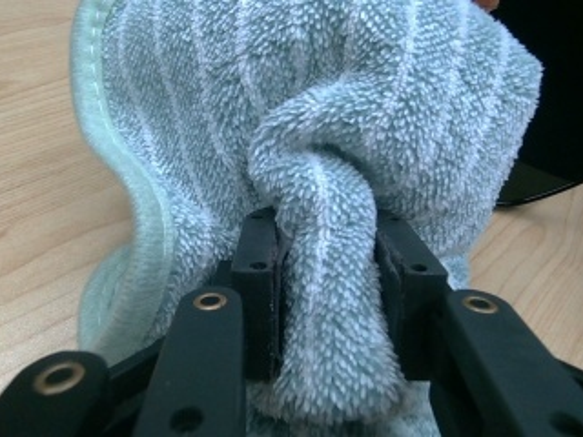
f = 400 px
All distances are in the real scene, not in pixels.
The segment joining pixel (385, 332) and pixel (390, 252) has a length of 0.016 metres.
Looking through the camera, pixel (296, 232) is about 0.086 metres away.
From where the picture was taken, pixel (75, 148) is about 0.168 metres away.
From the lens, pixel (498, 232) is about 0.183 metres away.
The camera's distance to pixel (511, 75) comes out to 0.082 metres.
